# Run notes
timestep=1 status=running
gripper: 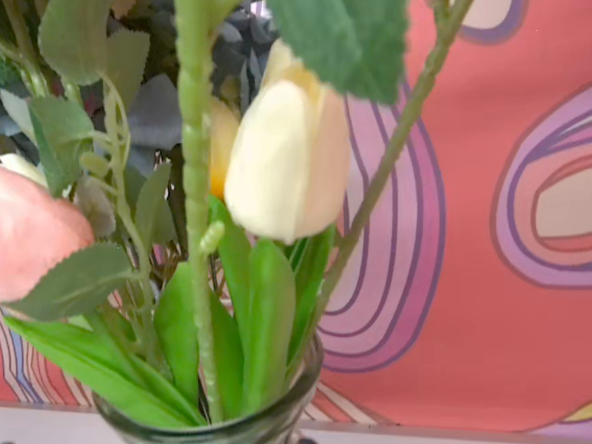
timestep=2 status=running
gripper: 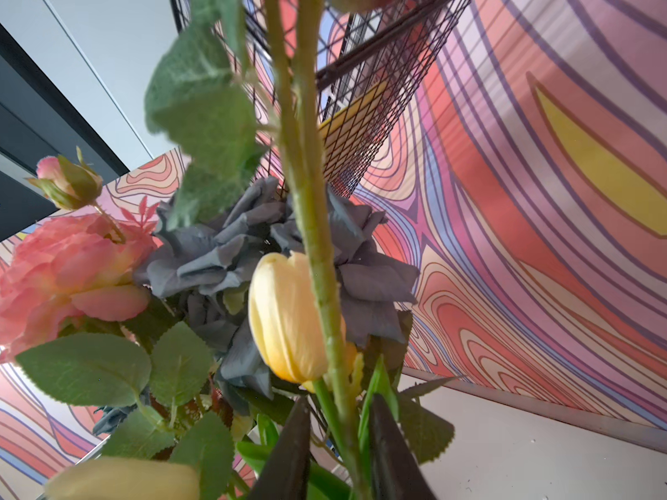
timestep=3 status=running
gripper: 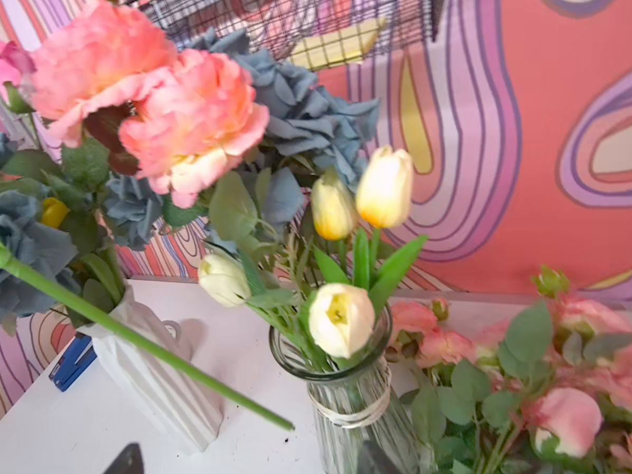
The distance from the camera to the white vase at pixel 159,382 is 0.38m.
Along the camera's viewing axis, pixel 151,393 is 0.38m out.
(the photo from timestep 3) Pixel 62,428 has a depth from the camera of 0.53m.
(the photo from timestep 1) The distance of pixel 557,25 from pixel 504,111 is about 0.06m.
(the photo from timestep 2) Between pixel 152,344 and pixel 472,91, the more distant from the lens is pixel 472,91.
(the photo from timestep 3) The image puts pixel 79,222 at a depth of 0.27m.
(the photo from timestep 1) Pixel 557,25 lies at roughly 0.41m from the camera.
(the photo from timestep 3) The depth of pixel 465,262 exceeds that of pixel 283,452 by 0.13m.
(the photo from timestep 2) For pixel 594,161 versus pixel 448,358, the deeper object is pixel 448,358.
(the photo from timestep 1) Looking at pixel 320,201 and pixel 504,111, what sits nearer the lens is pixel 320,201.
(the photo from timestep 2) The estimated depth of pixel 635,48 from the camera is 0.16m.
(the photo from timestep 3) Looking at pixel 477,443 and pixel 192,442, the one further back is pixel 192,442.
